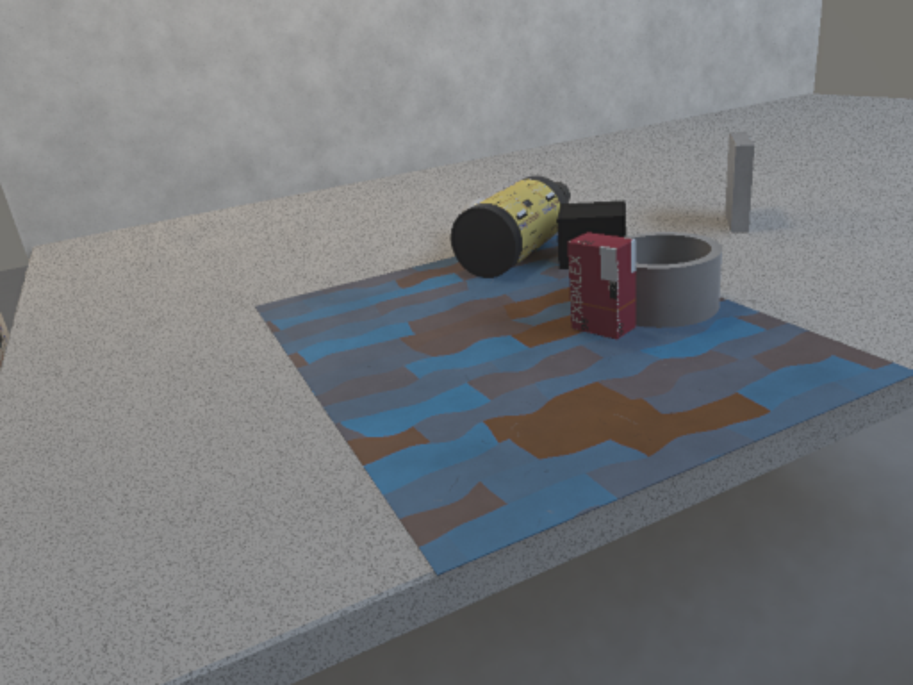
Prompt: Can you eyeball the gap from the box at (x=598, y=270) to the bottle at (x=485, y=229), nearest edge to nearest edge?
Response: 11.2 centimeters

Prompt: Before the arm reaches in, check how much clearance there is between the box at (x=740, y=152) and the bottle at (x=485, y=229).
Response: 16.4 centimeters

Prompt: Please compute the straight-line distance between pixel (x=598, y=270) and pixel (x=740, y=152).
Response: 28.6 centimeters

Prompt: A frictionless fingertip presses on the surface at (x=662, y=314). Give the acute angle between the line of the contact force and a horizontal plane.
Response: 0°

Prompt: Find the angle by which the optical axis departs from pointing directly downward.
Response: 66°

